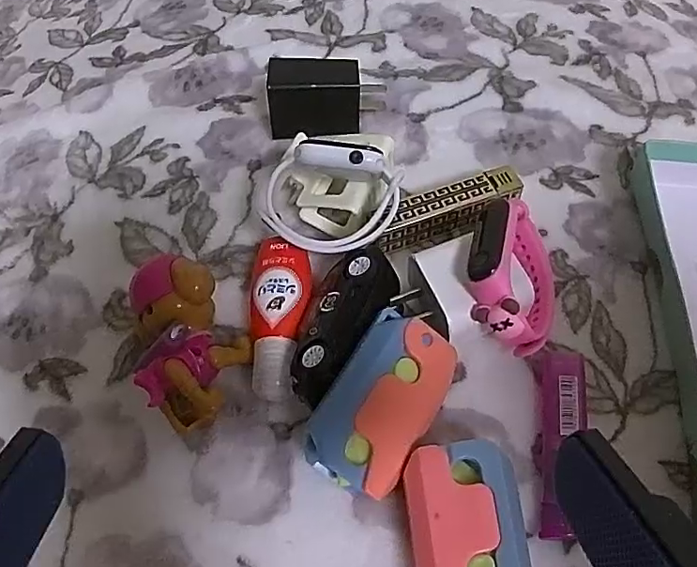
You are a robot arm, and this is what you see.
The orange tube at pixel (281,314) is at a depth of 24 cm.
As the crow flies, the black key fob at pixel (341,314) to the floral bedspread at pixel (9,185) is 24 cm.
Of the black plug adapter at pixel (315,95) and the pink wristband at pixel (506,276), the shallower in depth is the pink wristband.
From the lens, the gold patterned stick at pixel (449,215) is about 27 cm away.
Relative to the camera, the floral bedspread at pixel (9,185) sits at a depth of 32 cm.
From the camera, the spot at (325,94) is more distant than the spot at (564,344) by 5 cm.
